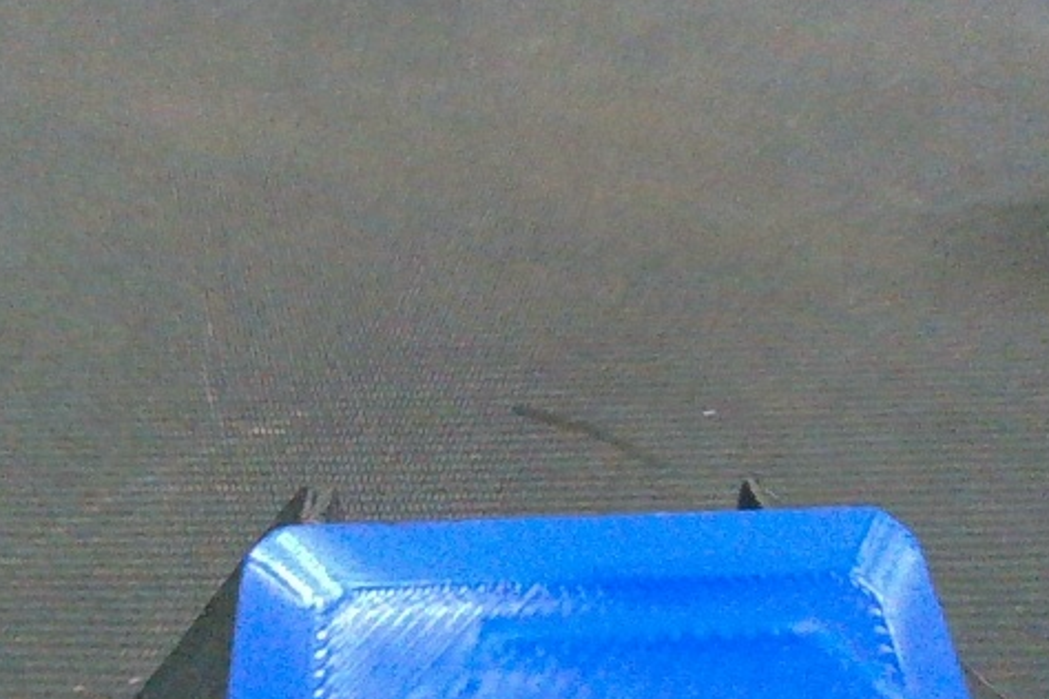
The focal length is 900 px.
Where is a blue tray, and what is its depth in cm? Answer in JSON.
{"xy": [667, 673], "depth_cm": 6.1}
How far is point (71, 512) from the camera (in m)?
0.22
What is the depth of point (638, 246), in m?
0.28
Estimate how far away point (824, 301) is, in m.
0.26
